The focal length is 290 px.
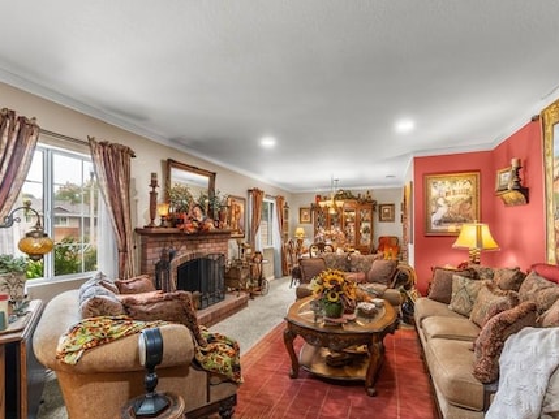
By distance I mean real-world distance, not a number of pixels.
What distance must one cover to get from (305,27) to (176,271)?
10.9 ft

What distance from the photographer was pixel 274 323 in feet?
13.3

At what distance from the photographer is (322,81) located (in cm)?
253

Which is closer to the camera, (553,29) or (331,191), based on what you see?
(553,29)

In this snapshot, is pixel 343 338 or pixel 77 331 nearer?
pixel 77 331

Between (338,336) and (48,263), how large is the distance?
2.82 metres

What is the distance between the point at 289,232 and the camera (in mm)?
8835

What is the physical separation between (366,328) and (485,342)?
2.84 feet

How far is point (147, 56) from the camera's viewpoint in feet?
7.17

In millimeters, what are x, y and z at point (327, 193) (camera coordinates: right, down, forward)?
(1468, -447, 8683)

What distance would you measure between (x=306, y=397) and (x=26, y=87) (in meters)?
3.52

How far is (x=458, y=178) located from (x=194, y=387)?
446 centimetres

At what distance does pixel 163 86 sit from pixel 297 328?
8.17 feet

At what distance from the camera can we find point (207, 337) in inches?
84.2

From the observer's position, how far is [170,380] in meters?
1.67

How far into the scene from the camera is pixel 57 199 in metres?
2.88

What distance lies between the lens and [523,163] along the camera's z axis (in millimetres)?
3317

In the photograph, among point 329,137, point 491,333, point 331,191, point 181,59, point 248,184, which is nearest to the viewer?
point 491,333

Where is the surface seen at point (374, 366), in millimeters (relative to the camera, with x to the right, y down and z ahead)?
(783, 1300, 2259)

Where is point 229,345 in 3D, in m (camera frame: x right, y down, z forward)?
(-0.37, 1.02, 2.06)

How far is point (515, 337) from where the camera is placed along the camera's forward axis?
5.25 feet

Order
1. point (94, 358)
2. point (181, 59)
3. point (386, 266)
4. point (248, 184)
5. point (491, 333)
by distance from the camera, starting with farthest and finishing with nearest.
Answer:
point (248, 184), point (386, 266), point (181, 59), point (491, 333), point (94, 358)

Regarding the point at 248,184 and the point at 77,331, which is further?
the point at 248,184
